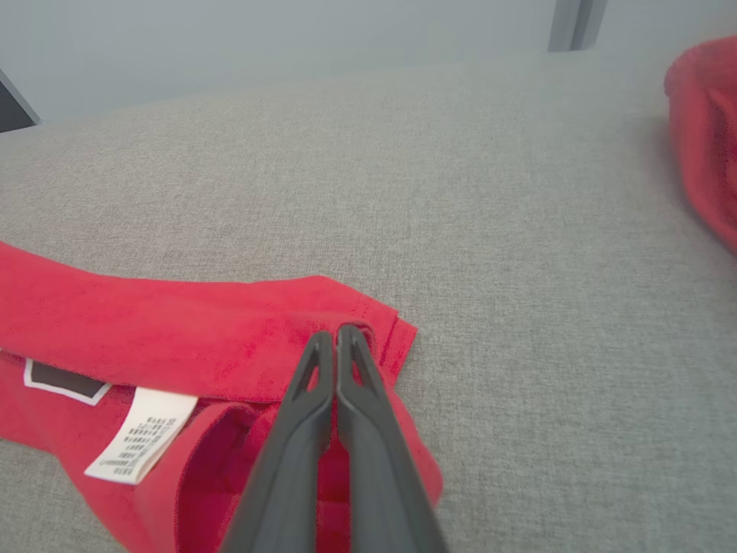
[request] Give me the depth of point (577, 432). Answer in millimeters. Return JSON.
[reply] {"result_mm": 132}
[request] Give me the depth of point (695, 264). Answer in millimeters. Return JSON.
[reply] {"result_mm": 169}
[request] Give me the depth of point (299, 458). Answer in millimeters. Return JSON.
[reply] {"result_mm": 63}
